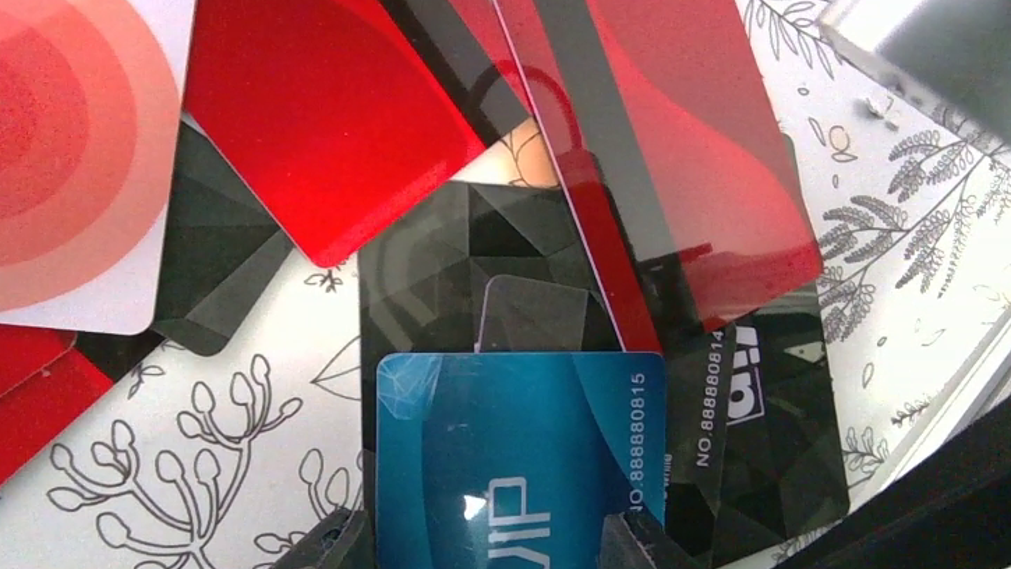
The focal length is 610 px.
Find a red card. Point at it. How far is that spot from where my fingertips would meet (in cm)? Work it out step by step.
Where the fingertips would meet: pixel (489, 544), depth ≈ 9.5 cm
Red card: pixel (317, 101), depth ≈ 9.6 cm
Ahead = object depth - fingertip depth = 9.6 - 9.5 = 0.1 cm
Right of the fingertips ≈ -2.8 cm
Down from the fingertips ≈ -7.0 cm
Distance = √(ahead² + right² + down²) = √(0.1² + (-2.8)² + (-7.0)²) = 7.5 cm
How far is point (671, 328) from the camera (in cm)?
11.7
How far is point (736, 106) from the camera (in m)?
0.125
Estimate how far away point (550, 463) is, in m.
0.107
